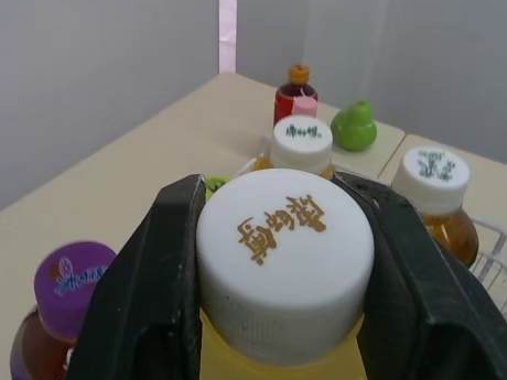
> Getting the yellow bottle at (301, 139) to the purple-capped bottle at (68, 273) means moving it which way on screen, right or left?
left
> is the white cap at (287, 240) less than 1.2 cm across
Nope.
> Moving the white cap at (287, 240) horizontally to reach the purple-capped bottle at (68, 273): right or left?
left
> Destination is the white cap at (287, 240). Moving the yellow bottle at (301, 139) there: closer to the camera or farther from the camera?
closer
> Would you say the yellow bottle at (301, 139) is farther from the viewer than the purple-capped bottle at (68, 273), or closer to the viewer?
farther
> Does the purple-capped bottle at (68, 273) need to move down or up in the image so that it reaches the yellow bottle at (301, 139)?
up
